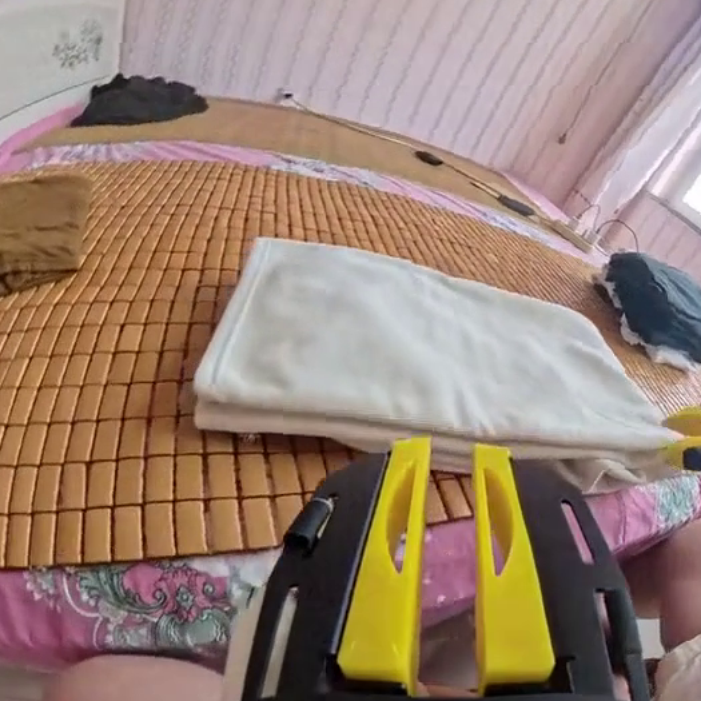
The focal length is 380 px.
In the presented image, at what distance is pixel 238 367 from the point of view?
28.2 cm

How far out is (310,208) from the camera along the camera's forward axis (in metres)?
0.68

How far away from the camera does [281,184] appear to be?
746mm

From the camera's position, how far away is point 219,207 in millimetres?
601

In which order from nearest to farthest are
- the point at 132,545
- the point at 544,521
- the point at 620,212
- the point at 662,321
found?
1. the point at 544,521
2. the point at 132,545
3. the point at 662,321
4. the point at 620,212

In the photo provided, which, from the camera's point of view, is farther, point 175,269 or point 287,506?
point 175,269

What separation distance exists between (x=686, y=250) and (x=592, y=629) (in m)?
2.12

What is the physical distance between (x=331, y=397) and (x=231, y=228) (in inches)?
15.05

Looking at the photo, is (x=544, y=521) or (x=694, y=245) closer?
(x=544, y=521)

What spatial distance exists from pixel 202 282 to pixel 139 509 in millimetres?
277

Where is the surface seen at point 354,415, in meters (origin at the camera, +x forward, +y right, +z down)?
(0.266, 0.002, 0.046)

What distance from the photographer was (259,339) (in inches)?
11.97

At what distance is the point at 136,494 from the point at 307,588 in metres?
0.22

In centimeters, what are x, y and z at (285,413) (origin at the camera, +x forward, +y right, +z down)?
(27.3, -4.8, 4.3)

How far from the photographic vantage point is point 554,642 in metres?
0.05

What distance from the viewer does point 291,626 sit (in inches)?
2.42

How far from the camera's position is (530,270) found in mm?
793

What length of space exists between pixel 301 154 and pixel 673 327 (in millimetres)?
1001

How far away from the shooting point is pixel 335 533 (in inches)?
3.20

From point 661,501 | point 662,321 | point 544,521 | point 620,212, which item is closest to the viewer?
point 544,521

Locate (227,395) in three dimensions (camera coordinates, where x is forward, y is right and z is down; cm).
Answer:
(26.4, -8.7, 2.9)

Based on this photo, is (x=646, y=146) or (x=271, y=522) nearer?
(x=271, y=522)

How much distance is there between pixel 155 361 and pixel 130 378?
0.03m
